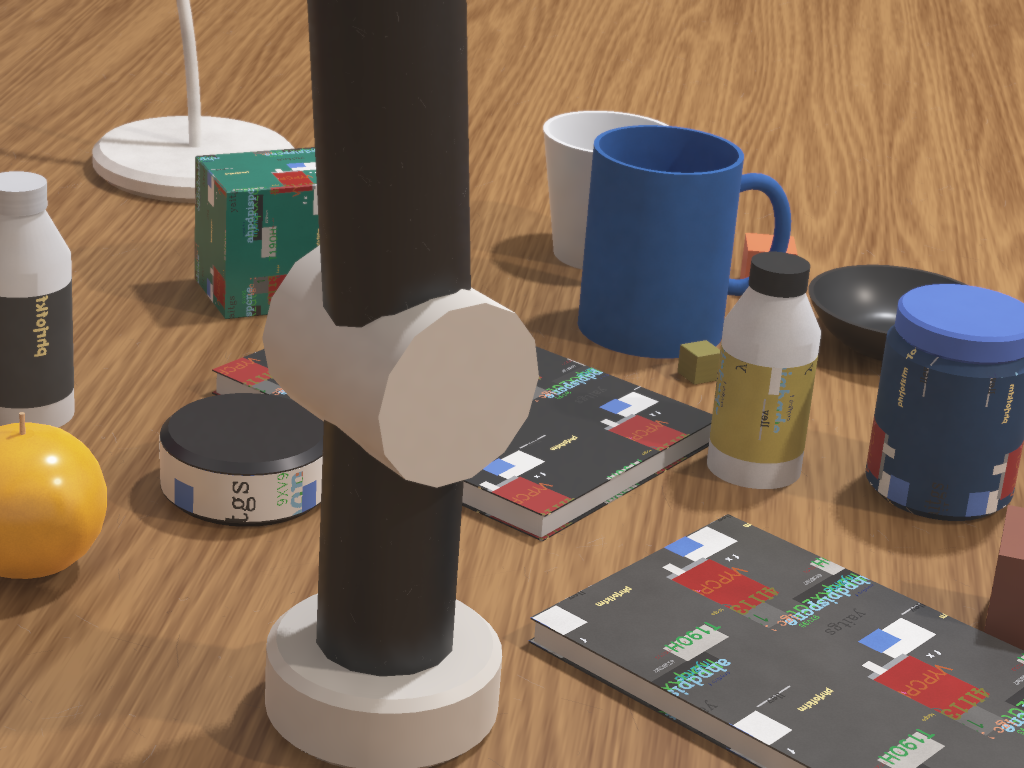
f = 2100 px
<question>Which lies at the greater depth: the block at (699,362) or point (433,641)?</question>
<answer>the block at (699,362)</answer>
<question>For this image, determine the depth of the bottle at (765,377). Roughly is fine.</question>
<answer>1062mm</answer>
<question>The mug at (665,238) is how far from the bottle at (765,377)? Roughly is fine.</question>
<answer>163mm</answer>
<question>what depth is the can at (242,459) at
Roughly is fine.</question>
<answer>1004mm</answer>
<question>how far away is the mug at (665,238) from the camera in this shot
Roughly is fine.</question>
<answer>1199mm</answer>
